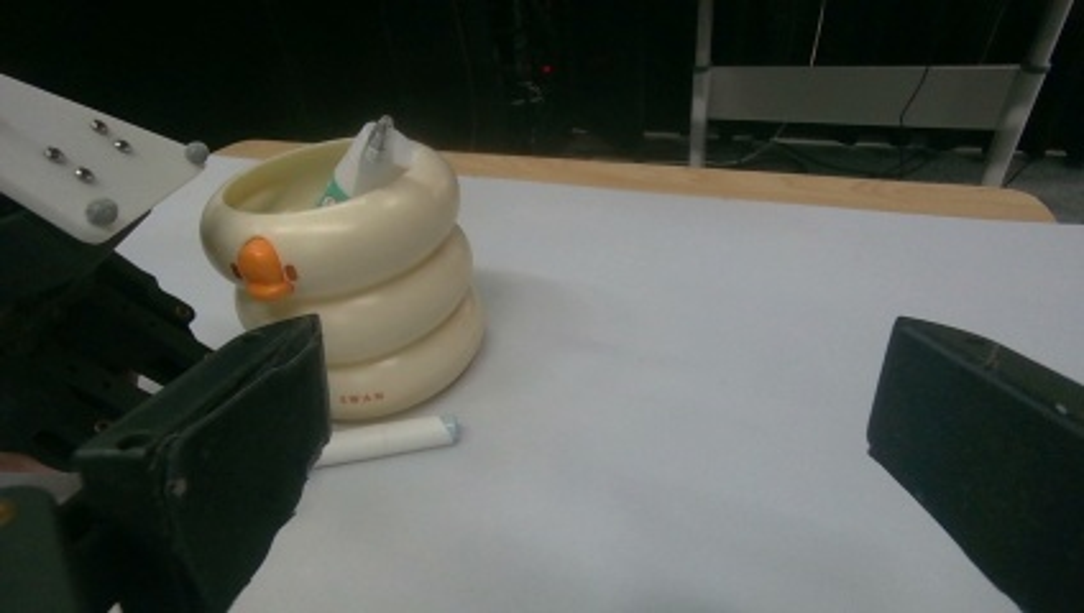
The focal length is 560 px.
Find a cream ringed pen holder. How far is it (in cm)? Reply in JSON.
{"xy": [364, 261], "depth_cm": 20.0}
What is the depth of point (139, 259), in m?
0.40
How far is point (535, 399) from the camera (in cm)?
24.6
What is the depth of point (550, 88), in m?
1.92
